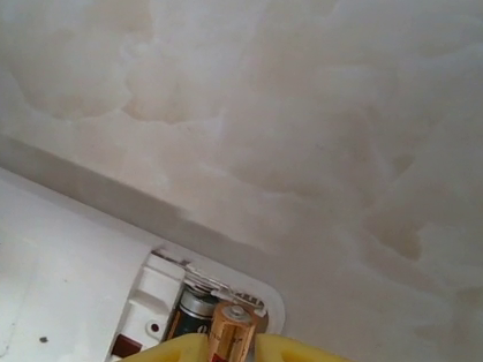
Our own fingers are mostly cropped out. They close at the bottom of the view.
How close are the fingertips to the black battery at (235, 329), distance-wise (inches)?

~0.6 inches.

